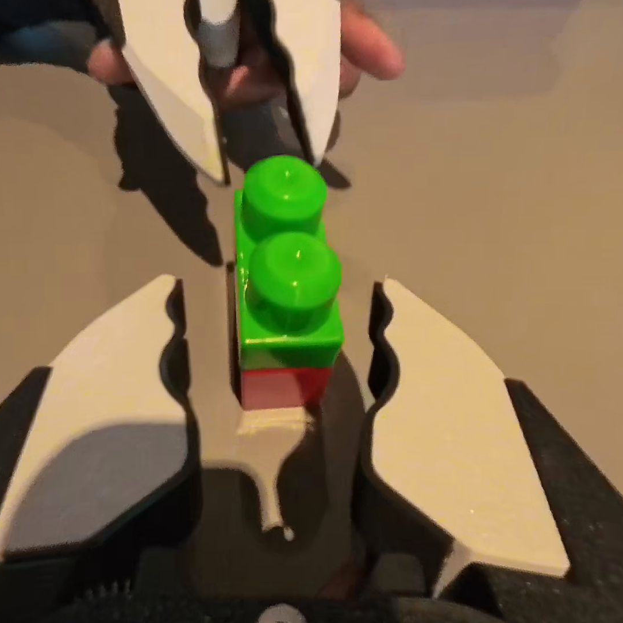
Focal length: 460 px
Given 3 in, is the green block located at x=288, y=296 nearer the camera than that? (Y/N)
N.

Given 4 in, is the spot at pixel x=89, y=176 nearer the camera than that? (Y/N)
N.

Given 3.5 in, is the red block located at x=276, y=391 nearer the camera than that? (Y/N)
N.

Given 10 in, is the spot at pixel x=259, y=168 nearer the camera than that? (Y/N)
Y.

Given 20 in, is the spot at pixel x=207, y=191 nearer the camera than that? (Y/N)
Y.

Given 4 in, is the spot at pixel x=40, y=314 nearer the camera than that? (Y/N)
N.

